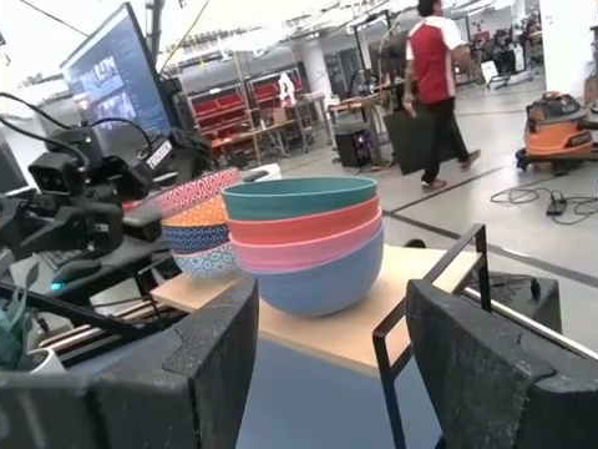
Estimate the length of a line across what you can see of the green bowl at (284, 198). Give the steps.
True span ≈ 13.5 cm
Edges: (225, 204), (375, 189)
Span in the image = √((375 − 225)² + (204 − 189)²) = 151 px
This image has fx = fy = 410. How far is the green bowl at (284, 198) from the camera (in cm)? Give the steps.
Distance from the camera = focal length × true span / span in the image = 410 × 13.5 / 151 = 36.7 cm
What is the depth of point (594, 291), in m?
2.21
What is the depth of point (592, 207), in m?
3.21
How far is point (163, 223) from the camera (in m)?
0.53
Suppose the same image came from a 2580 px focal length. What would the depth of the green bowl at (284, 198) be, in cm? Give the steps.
Distance from the camera = focal length × true span / span in the image = 2580 × 13.5 / 151 = 230.7 cm
